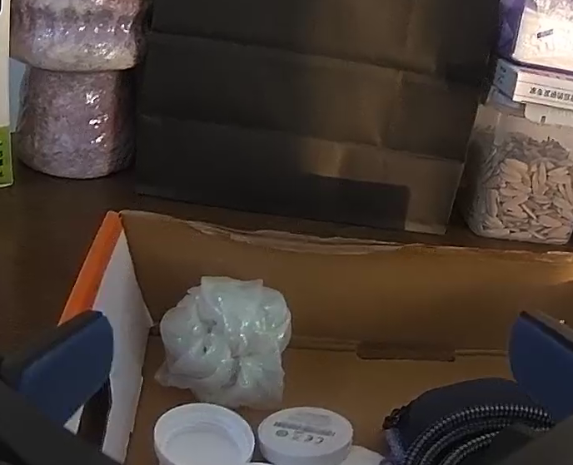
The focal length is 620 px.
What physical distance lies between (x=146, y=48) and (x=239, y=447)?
1.025ft

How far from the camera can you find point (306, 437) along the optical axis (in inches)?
10.06

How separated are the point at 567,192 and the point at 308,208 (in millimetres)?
217

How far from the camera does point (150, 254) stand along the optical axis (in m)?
0.305

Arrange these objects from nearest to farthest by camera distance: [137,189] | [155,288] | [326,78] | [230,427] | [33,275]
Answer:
[230,427], [155,288], [33,275], [326,78], [137,189]

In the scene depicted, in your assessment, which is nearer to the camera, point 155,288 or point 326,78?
point 155,288

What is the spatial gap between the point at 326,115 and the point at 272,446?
282 millimetres

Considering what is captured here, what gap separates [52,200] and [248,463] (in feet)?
0.948

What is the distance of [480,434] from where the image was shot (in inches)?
9.05

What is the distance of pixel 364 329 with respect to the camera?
33.4 centimetres

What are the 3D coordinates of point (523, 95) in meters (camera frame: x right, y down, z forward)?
(0.167, -0.094, 0.407)

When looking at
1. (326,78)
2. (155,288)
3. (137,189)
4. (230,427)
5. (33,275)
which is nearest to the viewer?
(230,427)

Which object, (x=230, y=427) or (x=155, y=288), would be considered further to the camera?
(x=155, y=288)

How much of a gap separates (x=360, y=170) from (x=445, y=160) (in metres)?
0.067

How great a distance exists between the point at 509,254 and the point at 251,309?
0.144 meters

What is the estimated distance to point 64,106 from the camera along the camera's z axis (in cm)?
46.2

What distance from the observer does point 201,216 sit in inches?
18.70

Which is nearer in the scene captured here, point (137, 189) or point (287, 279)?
point (287, 279)

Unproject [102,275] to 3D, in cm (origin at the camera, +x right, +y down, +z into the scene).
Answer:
(-7.8, 1.9, 25.4)

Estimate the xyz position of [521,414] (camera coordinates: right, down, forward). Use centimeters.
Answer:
(9.5, 7.7, 23.6)

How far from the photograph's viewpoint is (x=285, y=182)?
0.486 meters

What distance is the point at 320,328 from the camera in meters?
0.331

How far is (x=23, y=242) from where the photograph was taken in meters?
0.391
